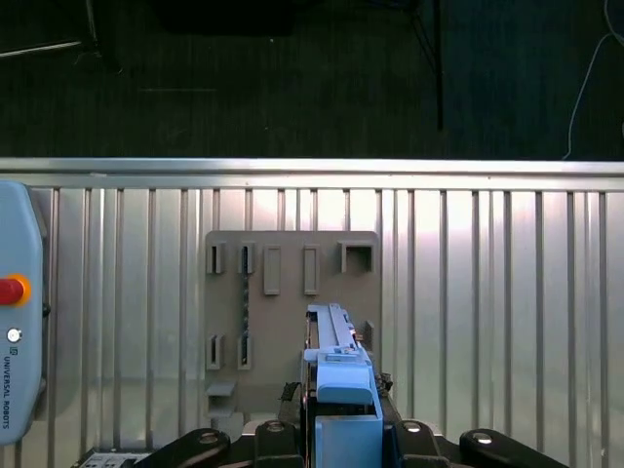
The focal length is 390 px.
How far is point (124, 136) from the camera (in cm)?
128.2
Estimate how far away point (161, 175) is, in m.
0.470
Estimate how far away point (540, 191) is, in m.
0.474
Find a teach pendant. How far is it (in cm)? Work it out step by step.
Location: (16, 321)
Opposite edges: (21, 183), (21, 438)
Size in the image = 438 − 183 = 255 px
True size ≈ 28.3 cm
Distance = focal length × true size ÷ size in the image = 390 × 28.3 ÷ 255 = 43.3 cm
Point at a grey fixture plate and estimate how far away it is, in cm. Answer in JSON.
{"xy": [292, 292], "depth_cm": 45.8}
